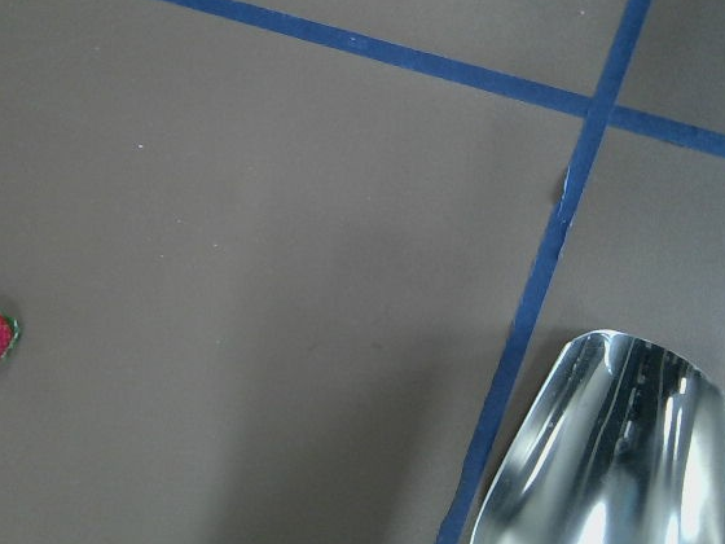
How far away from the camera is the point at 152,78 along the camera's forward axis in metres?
0.313

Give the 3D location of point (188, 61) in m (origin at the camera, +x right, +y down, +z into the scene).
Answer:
(-0.090, -0.109, 0.311)

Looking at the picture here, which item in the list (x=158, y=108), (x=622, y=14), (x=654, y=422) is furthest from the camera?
(x=158, y=108)

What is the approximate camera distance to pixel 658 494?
10.00 inches

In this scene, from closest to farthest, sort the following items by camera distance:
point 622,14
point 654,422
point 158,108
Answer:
point 654,422, point 622,14, point 158,108

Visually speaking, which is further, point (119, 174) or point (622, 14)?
point (119, 174)

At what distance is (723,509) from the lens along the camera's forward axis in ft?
0.836

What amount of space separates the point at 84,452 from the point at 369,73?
246mm

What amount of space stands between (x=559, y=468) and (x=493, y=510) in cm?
3.5

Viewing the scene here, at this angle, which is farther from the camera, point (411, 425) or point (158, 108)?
point (158, 108)

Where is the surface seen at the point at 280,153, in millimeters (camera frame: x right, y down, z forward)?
(-41, -60, 302)

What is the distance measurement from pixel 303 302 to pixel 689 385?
7.03 inches

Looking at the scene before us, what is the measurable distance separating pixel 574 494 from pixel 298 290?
0.513 feet

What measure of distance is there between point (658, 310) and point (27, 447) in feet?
1.075

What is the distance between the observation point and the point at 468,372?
285 millimetres

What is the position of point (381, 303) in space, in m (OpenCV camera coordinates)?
(0.009, 0.016, 0.292)

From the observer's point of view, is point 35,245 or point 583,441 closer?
point 583,441

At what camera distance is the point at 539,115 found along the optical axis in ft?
0.931

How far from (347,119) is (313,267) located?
75 mm

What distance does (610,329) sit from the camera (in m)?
0.277

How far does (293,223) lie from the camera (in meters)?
0.300

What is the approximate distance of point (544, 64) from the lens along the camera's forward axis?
0.932 feet

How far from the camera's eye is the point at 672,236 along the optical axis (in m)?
0.274
